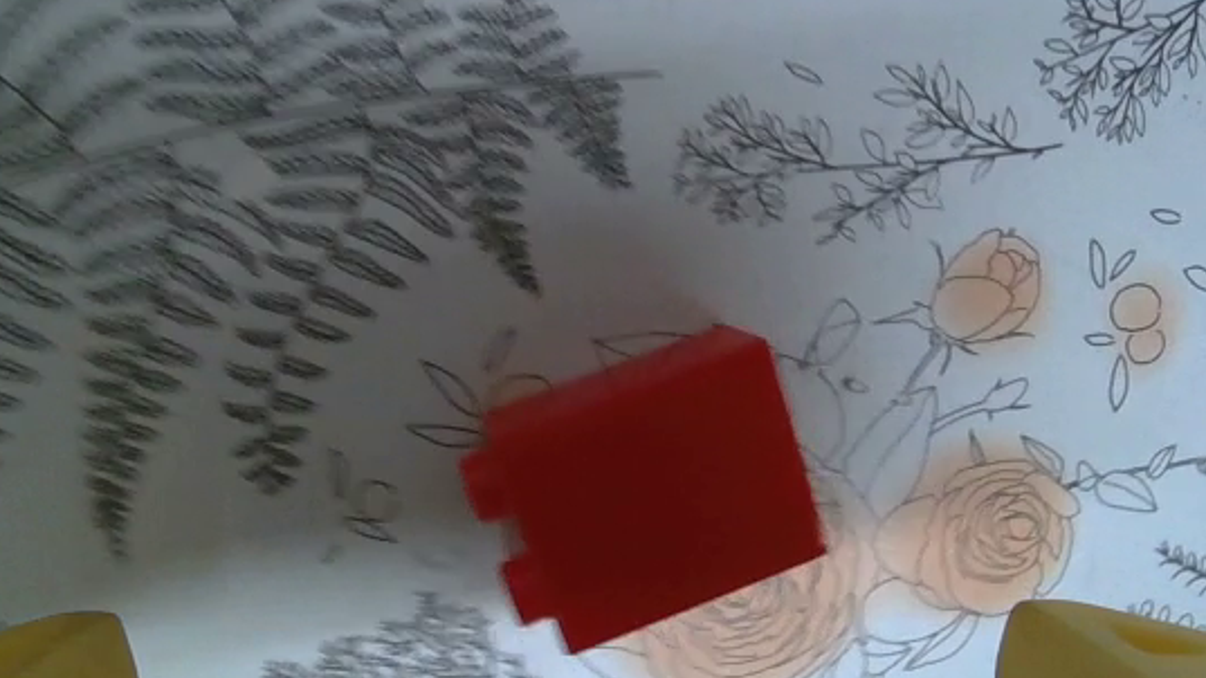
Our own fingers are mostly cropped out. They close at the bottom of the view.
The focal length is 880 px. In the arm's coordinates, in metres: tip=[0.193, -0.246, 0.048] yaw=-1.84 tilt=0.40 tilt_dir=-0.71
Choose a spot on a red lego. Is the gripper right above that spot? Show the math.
Red lego: at (647, 481)
Spot straight below the gripper: (538, 582)
Error right in the image ~ 0.014 m
Error up in the image ~ 0.013 m
Image right, in the arm's axes = (cos(yaw), sin(yaw)) = (cos(-1.84), sin(-1.84)) = (-0.266, -0.964)
Image up, in the arm's axes = (-sin(yaw), cos(yaw)) = (0.964, -0.266)
Move = error right * image right + error up * image up = 0.014 * (-0.266, -0.964) + 0.013 * (0.964, -0.266) = (0.009, -0.017) m
New position = tip + move = (0.193, -0.246) + (0.009, -0.017) = (0.202, -0.263) m
Length of the move = sqrt(0.009**2 + (-0.017)**2) = 0.019 m
Lined up (within 0.02 m)? 0.019 < 0.02, so yes
